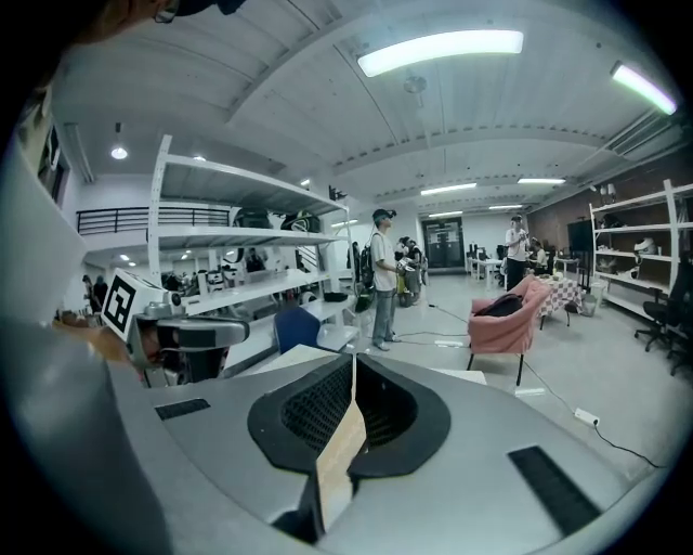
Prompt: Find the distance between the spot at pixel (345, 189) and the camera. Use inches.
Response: The camera is 130 inches from the spot at pixel (345, 189).

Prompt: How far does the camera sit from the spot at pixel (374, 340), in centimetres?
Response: 205 centimetres.

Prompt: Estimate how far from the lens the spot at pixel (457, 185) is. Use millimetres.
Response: Around 2792 millimetres.

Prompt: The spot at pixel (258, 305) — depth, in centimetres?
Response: The camera is 191 centimetres from the spot at pixel (258, 305).

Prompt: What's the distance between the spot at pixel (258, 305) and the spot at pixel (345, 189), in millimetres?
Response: About 2867 millimetres.

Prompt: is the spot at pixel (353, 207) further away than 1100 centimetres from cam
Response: No

